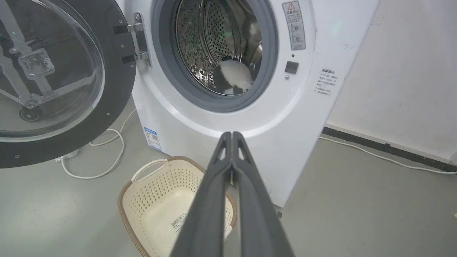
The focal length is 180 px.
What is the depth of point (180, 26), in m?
0.51
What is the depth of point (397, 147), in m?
0.80
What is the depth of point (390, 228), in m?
0.56
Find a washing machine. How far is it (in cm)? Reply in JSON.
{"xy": [227, 65], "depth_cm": 65.6}
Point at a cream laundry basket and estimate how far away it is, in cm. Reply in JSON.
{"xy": [156, 196], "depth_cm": 59.3}
